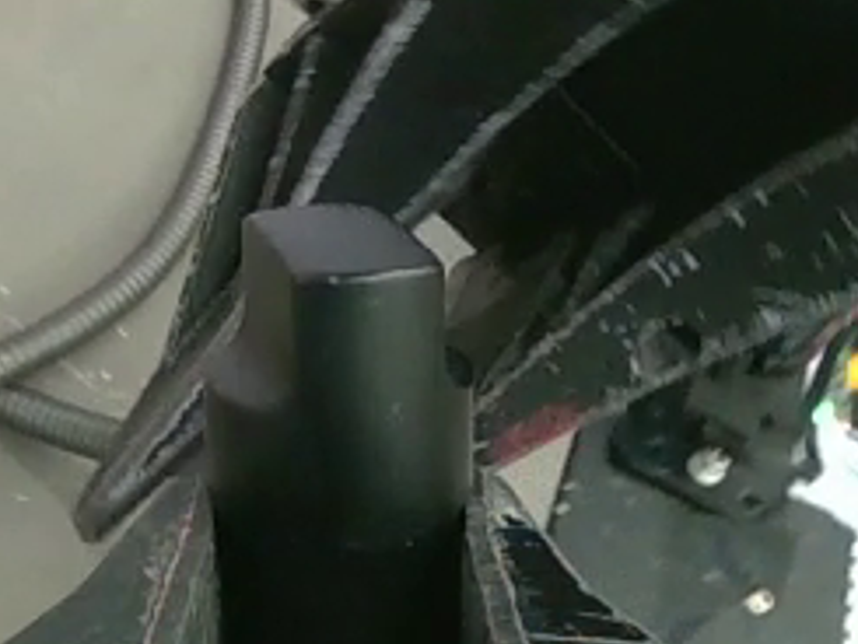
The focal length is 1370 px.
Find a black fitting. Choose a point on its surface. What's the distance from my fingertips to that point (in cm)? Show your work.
Where the fingertips would meet: at (345, 511), depth: about 14.9 cm
Black fitting: at (337, 435), depth: about 11.8 cm
Forward = object depth - fingertip depth = 11.8 - 14.9 = -3.1 cm
Right of the fingertips: about -0.1 cm
Down from the fingertips: about -1.0 cm
Straight-line distance = sqrt(forward^2 + right^2 + down^2) = sqrt((-3.1)^2 + (-0.1)^2 + (-1.0)^2) = 3.3 cm
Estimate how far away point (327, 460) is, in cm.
11.9
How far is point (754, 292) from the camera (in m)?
0.166
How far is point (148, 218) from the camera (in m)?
0.488
